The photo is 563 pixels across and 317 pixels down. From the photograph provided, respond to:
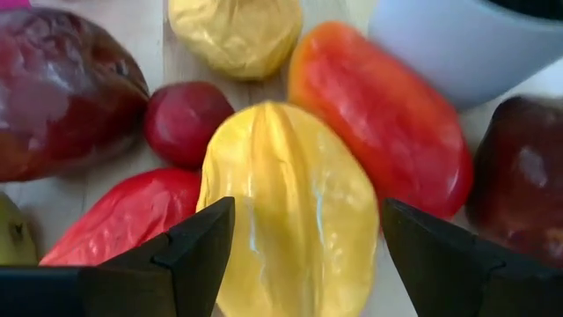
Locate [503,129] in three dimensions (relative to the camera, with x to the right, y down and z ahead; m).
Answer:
(0.103, -0.014, 0.132)

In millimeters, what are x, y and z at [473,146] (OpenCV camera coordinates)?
(118, -8, 174)

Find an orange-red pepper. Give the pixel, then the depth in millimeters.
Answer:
(378, 123), 124 millimeters

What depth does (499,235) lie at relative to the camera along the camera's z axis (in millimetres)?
128

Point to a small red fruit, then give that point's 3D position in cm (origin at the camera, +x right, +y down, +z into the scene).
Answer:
(184, 119), at (-4.4, -1.8, 13.1)

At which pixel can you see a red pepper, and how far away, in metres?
(123, 219), 0.112 metres

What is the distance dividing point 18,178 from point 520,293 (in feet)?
0.57

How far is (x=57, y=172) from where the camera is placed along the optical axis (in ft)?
0.43

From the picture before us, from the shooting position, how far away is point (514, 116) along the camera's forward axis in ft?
0.43

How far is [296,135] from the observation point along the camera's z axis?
0.370ft

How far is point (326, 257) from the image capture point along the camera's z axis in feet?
0.34

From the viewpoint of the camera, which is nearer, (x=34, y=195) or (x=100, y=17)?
(x=34, y=195)

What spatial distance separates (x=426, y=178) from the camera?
120 mm

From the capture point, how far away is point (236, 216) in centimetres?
10.5

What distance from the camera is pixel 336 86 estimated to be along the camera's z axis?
0.430 feet

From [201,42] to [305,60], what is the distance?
0.186ft

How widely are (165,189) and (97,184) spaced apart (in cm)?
7.0

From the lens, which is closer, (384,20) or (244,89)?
(384,20)

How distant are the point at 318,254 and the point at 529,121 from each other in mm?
110

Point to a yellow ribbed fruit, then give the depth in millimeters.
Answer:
(286, 202), 103 millimeters

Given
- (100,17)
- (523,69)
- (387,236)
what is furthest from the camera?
(100,17)
